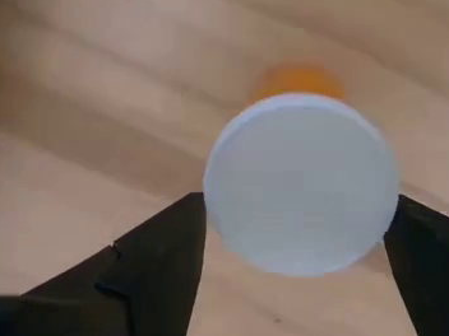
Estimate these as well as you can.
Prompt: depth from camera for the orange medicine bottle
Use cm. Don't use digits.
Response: fifteen centimetres

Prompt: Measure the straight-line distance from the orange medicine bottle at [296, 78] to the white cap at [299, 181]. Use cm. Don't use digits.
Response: seven centimetres

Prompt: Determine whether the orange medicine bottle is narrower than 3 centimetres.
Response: nope

